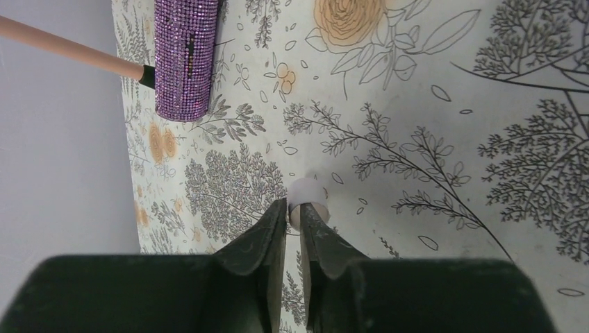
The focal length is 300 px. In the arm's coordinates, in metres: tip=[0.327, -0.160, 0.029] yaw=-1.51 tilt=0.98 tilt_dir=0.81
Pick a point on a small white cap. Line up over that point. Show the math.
Small white cap: at (307, 192)
Going straight down, the gripper lands at: (291, 207)
Error right in the picture ≈ 0.003 m
Error up in the picture ≈ 0.007 m
Picture right, in the arm's axes = (cos(yaw), sin(yaw)) = (cos(-1.51), sin(-1.51)) = (0.061, -0.998)
Picture up, in the arm's axes = (-sin(yaw), cos(yaw)) = (0.998, 0.061)
Move = error right × picture right + error up × picture up = 0.003 × (0.061, -0.998) + 0.007 × (0.998, 0.061) = (0.007, -0.003) m
New position = tip + move = (0.327, -0.160) + (0.007, -0.003) = (0.334, -0.163) m
Distance to move = √(0.007² + (-0.003)²) = 0.008 m
Already lined up (within 0.02 m)? 0.008 < 0.02, so yes
